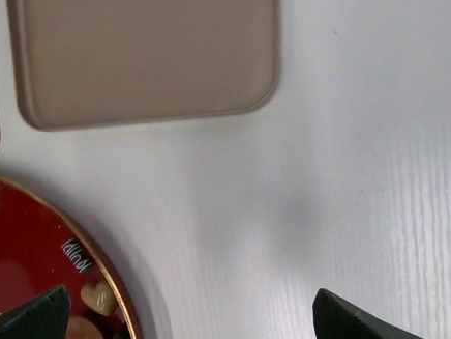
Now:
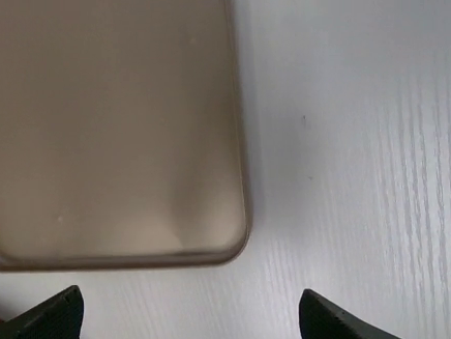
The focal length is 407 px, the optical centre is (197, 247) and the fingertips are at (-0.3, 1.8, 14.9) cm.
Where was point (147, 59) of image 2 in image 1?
out of view
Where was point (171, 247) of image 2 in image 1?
[201, 103]
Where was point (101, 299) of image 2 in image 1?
[128, 157]
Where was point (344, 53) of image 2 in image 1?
out of view
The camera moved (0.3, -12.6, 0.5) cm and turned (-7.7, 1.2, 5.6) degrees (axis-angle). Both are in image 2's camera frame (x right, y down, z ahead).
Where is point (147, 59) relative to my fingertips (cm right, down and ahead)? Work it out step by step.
Same point in image 1: out of view, so can't triangulate
Depth by eye ≈ 20.6 cm
Right of the camera = (x - centre x) · depth / focal length = (147 - 197) · 20.6 / 407 = -2.5 cm
Down from the camera = (y - centre y) · depth / focal length = (59 - 247) · 20.6 / 407 = -9.5 cm
Offset = (right, down, depth) - fingertips = (-2.5, -9.5, 20.6) - (-0.3, 1.8, 14.9) = (-2.2, -11.3, 5.7) cm
Would closing now pinch that exact spot? no
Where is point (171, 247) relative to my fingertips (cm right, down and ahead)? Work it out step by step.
Same point in image 1: (201, 103)
Lens distortion: small
Without the rotation = (201, 103) rotated by (7.7, -1.2, -5.6) degrees = (175, 39)
Parallax in y = 39 - 247 = -208 px
Pixels from centre = 39 - 247 = -208 px
Depth = (focal length · move down - pixels from centre · move ahead) / parallax = (407 · (-12.6) - (-208) · 0.5) / (-208) = (-5128.2 - (-104)) / (-208) = -5024.2 / (-208) = 24.2 cm
Right of the camera = (x - centre x) · depth / focal length = (171 - 197) · 24.2 / 407 = -1.5 cm
Down from the camera = (y - centre y) · depth / focal length = (247 - 247) · 24.2 / 407 = 0.0 cm
Offset = (right, down, depth) - fingertips = (-1.5, 0.0, 24.2) - (-0.3, 1.8, 14.9) = (-1.2, -1.8, 9.3) cm
Would closing now pinch that exact spot? no
